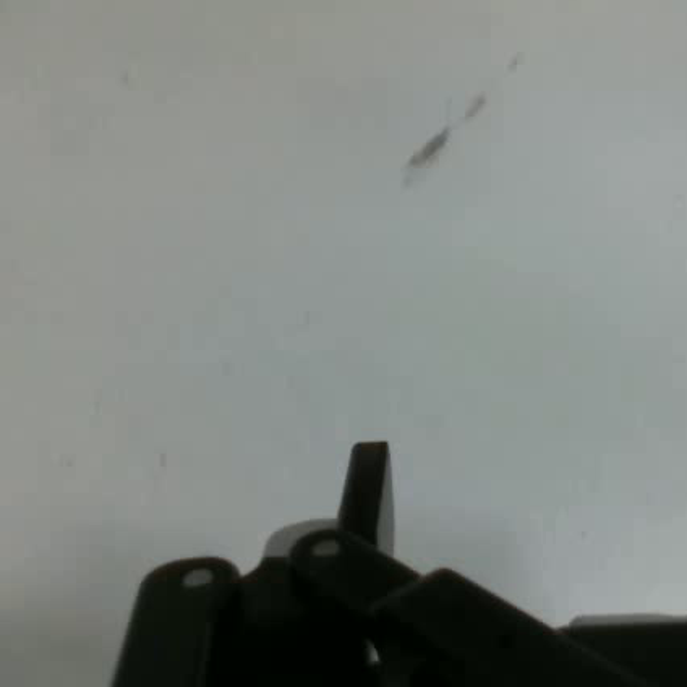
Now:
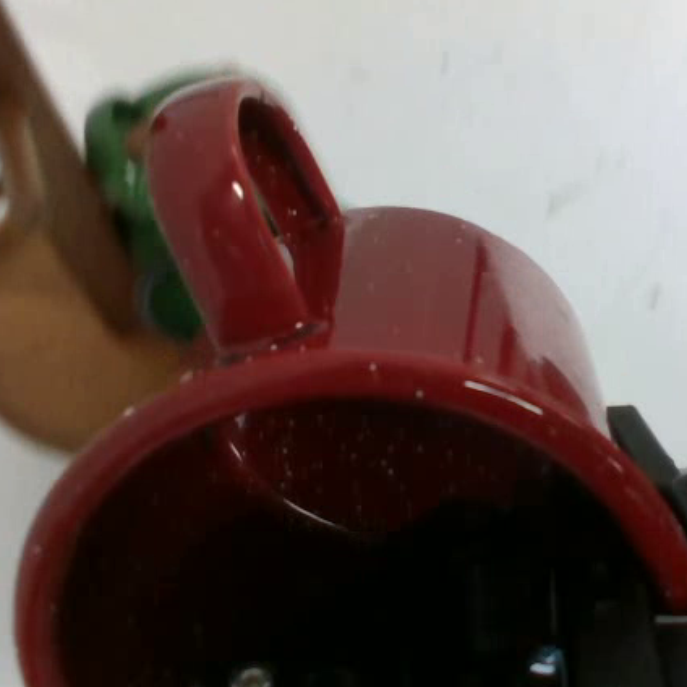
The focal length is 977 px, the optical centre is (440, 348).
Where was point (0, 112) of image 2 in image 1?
out of view
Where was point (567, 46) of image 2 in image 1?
out of view
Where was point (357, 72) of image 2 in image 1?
out of view
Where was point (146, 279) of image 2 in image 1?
out of view
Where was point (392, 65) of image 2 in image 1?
out of view
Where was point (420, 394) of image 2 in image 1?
out of view
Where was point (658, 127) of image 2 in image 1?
out of view
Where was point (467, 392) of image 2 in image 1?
out of view
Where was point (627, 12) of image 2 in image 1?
out of view
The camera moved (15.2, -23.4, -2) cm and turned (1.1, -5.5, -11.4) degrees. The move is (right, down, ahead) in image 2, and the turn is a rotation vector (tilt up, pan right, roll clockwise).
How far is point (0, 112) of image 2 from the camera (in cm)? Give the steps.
Same point in image 1: out of view, so can't triangulate
Depth by eye ≈ 27.5 cm
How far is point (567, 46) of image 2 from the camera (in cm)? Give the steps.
Same point in image 1: out of view, so can't triangulate
Depth by eye ≈ 52.9 cm
